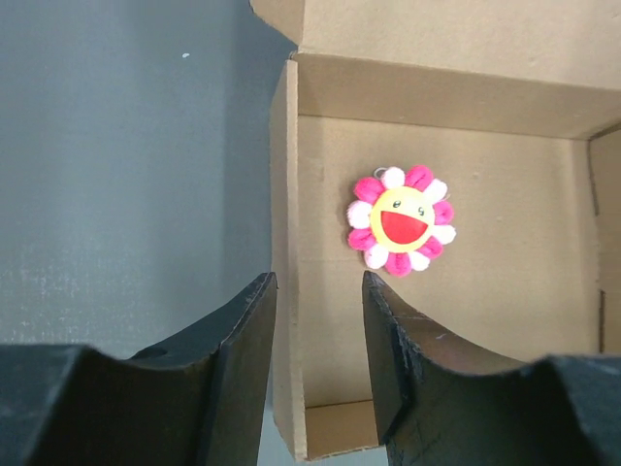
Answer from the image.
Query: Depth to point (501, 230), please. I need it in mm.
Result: Depth: 270 mm.
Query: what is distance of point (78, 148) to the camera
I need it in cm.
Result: Depth: 20 cm.
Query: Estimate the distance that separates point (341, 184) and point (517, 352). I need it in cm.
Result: Approximately 17 cm.
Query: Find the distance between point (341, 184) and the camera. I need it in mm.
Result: 242 mm from the camera.
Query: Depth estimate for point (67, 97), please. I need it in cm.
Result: 20 cm.
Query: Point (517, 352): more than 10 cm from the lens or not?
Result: Yep
